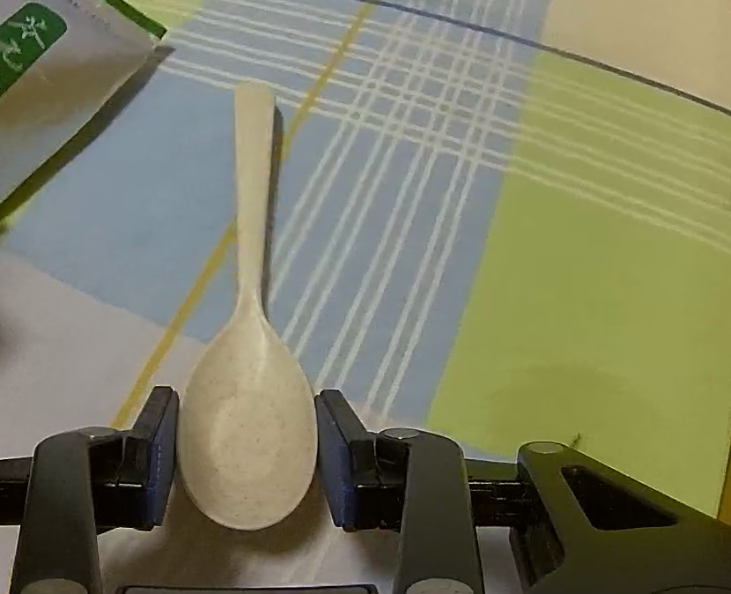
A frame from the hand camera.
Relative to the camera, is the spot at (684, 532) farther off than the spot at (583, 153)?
No
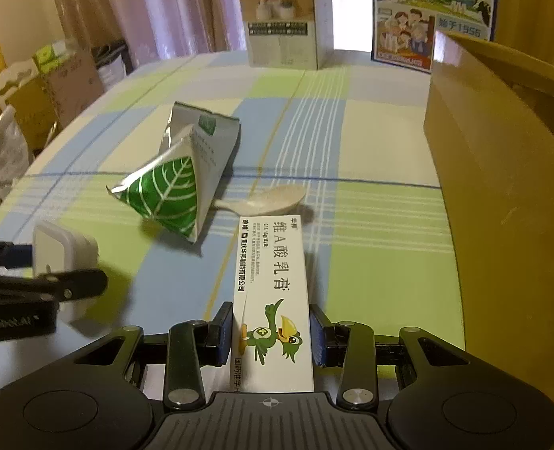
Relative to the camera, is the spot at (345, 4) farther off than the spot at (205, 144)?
Yes
